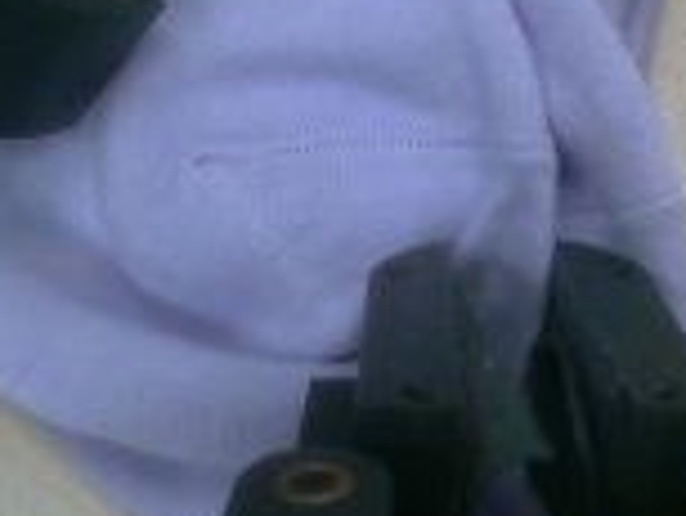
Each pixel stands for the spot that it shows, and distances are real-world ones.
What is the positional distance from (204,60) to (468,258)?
0.033 meters

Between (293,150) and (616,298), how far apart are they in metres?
0.034

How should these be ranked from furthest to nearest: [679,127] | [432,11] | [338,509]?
[679,127], [432,11], [338,509]

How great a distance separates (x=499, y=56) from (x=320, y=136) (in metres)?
0.019

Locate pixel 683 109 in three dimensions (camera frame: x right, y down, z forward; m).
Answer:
(0.042, -0.018, 0.117)

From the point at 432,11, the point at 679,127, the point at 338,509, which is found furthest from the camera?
the point at 679,127

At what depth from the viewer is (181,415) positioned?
97mm

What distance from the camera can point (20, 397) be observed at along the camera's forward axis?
10.1 cm

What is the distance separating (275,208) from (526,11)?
31 mm

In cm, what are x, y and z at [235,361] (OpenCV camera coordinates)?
(-1.0, 1.0, 9.8)

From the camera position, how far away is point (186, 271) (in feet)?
0.325

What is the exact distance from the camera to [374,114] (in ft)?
0.308

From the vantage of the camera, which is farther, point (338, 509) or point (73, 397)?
point (73, 397)

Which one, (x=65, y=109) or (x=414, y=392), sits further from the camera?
(x=65, y=109)

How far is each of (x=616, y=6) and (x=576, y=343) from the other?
0.181ft

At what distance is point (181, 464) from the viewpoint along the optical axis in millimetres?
101

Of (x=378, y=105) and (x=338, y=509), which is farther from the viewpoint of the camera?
(x=378, y=105)

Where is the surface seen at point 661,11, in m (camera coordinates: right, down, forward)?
(0.040, -0.031, 0.120)

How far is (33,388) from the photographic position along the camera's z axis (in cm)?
10.1

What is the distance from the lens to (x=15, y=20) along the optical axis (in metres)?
0.098

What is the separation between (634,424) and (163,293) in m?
0.052

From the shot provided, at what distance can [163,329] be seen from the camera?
0.102m

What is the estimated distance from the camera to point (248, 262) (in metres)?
0.096
